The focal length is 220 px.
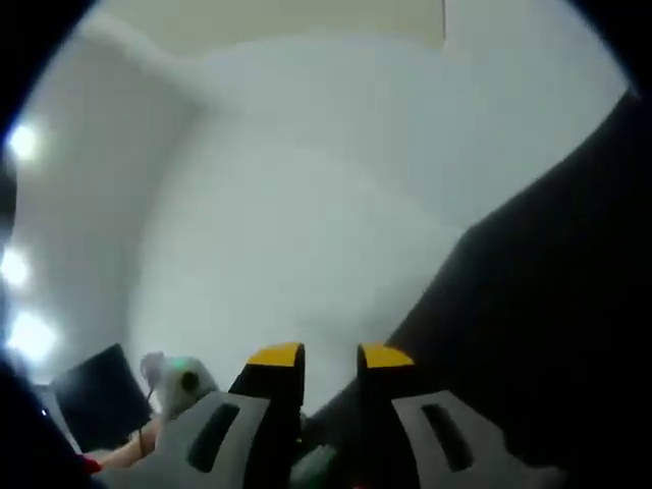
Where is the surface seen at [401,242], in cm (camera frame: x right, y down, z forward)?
(21.6, -0.3, 61.3)

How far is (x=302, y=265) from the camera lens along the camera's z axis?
28.23 inches

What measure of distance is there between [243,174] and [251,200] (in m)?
0.137

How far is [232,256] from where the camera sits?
82.9 cm

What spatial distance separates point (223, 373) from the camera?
0.809 m

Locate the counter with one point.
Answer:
(540, 336)

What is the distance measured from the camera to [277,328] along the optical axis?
731mm

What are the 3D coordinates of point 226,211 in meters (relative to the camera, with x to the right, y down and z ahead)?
(-0.447, -0.143, 0.863)

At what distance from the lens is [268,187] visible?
792 millimetres

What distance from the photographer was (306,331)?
69.3cm

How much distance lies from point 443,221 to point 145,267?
180.3 centimetres

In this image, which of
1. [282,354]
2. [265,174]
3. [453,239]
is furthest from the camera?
[265,174]

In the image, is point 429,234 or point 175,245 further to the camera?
point 175,245

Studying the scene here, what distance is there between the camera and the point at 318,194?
2.352 feet

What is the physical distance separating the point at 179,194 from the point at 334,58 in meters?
1.198

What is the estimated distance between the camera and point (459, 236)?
54.3cm

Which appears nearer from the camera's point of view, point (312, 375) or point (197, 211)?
point (312, 375)

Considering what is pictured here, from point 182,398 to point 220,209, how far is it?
34.08 inches
